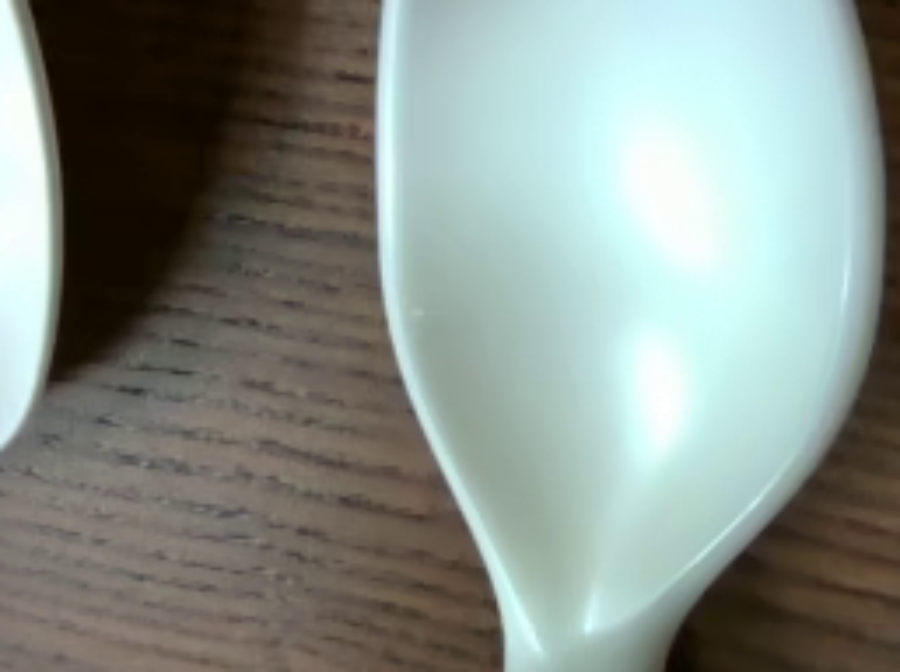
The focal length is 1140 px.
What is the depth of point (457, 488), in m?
0.086
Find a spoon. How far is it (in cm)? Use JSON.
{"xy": [628, 152], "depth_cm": 7.3}
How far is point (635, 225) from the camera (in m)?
0.075
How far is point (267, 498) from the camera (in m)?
0.097
